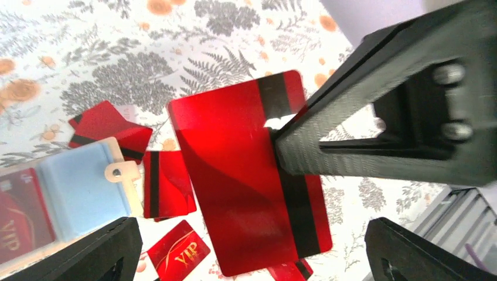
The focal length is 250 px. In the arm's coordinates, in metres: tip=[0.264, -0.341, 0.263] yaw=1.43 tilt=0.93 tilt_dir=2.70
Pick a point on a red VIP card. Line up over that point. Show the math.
Red VIP card: at (261, 204)
Going straight down, the gripper lands at: (240, 234)
Offset right in the image ~ 0.007 m
Offset up in the image ~ 0.011 m
Image right, in the arm's axes = (cos(yaw), sin(yaw)) = (cos(1.43), sin(1.43)) = (0.140, 0.990)
Image up, in the arm's axes = (-sin(yaw), cos(yaw)) = (-0.990, 0.140)
Move = offset right * image right + offset up * image up = 0.007 * (0.140, 0.990) + 0.011 * (-0.990, 0.140) = (-0.010, 0.008) m
Goal = tip + move = (0.264, -0.341) + (-0.010, 0.008) = (0.254, -0.333) m
Length of the move = sqrt((-0.010)**2 + 0.008**2) = 0.013 m
Lined up before the move (within 0.02 m)? 0.013 < 0.02, so yes
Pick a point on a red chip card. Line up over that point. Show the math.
Red chip card: at (26, 231)
Going straight down, the gripper lands at: (240, 234)
Offset right in the image ~ -0.157 m
Offset up in the image ~ 0.014 m
Image right, in the arm's axes = (cos(yaw), sin(yaw)) = (cos(1.43), sin(1.43)) = (0.140, 0.990)
Image up, in the arm's axes = (-sin(yaw), cos(yaw)) = (-0.990, 0.140)
Move = offset right * image right + offset up * image up = -0.157 * (0.140, 0.990) + 0.014 * (-0.990, 0.140) = (-0.036, -0.153) m
Goal = tip + move = (0.264, -0.341) + (-0.036, -0.153) = (0.228, -0.494) m
Length of the move = sqrt((-0.036)**2 + (-0.153)**2) = 0.157 m
Lined up before the move (within 0.02 m)? 0.157 >= 0.02, so no
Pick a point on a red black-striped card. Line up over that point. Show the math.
Red black-striped card: at (99, 124)
Going straight down, the gripper lands at: (240, 234)
Offset right in the image ~ -0.118 m
Offset up in the image ~ 0.145 m
Image right, in the arm's axes = (cos(yaw), sin(yaw)) = (cos(1.43), sin(1.43)) = (0.140, 0.990)
Image up, in the arm's axes = (-sin(yaw), cos(yaw)) = (-0.990, 0.140)
Move = offset right * image right + offset up * image up = -0.118 * (0.140, 0.990) + 0.145 * (-0.990, 0.140) = (-0.160, -0.097) m
Goal = tip + move = (0.264, -0.341) + (-0.160, -0.097) = (0.104, -0.438) m
Length of the move = sqrt((-0.160)**2 + (-0.097)**2) = 0.187 m
Lined up before the move (within 0.02 m)? 0.187 >= 0.02, so no
